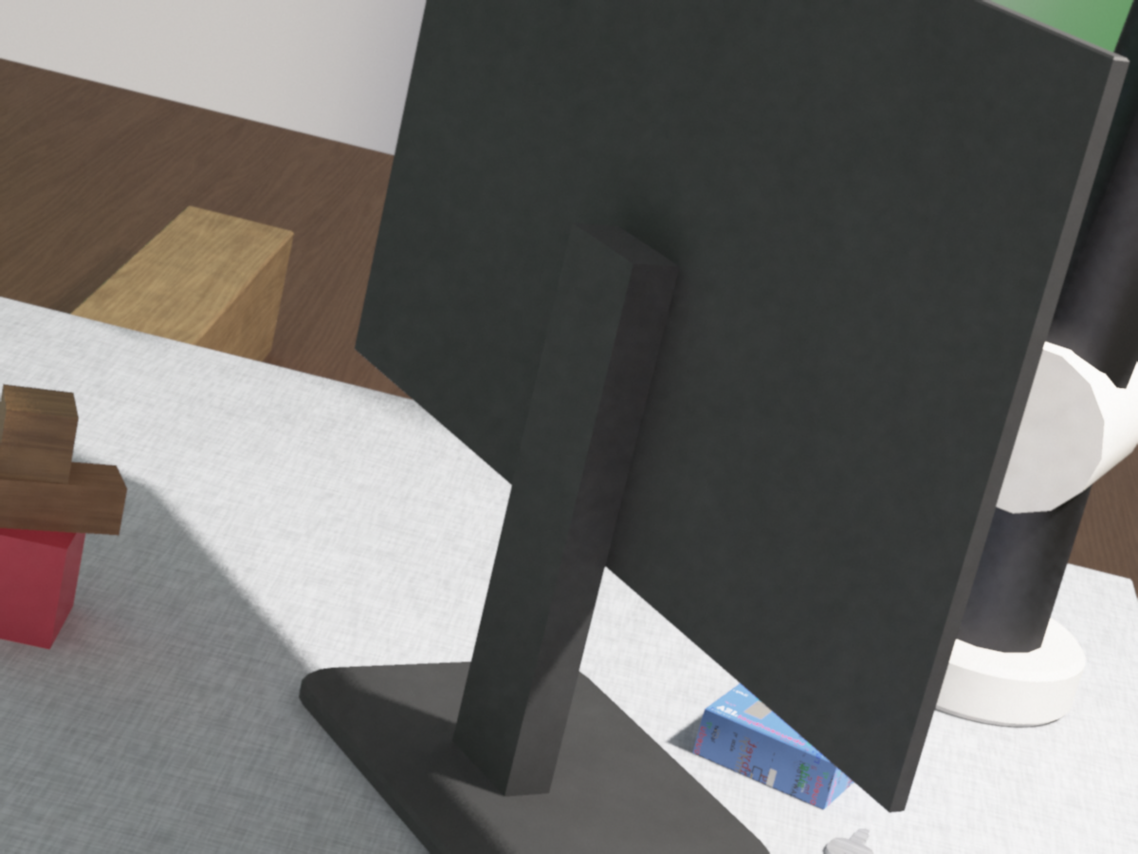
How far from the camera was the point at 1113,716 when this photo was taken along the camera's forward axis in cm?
150.5

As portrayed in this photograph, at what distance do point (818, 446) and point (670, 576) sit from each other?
0.122 m

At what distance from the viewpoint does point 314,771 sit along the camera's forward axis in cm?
122.2

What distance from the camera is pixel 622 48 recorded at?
119.0 cm

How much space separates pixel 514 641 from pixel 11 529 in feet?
0.860

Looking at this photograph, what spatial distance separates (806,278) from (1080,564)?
10.201 ft

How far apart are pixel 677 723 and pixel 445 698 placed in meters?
0.135

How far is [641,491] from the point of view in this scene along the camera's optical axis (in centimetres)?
117.2

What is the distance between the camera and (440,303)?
4.371 feet

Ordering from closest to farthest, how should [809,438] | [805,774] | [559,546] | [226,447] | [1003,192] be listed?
[1003,192], [809,438], [559,546], [805,774], [226,447]

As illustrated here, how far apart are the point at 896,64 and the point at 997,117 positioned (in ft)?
0.215

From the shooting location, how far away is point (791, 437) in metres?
1.077

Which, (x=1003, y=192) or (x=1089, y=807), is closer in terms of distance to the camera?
(x=1003, y=192)

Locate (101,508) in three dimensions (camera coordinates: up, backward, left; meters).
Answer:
(-0.041, -1.283, 0.234)

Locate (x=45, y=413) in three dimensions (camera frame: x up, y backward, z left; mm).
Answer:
(7, -1257, 257)

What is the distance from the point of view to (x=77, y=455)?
5.003ft

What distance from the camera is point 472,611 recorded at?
4.726 ft

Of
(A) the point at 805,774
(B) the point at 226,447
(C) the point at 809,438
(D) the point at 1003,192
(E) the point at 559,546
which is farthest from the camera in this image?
(B) the point at 226,447

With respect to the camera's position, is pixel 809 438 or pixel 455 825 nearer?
pixel 809 438

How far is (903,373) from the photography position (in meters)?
1.016

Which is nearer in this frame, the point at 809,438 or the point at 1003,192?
the point at 1003,192

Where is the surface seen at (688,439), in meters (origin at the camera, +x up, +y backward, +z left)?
(-0.006, -1.141, -0.053)

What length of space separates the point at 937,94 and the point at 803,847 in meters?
0.427
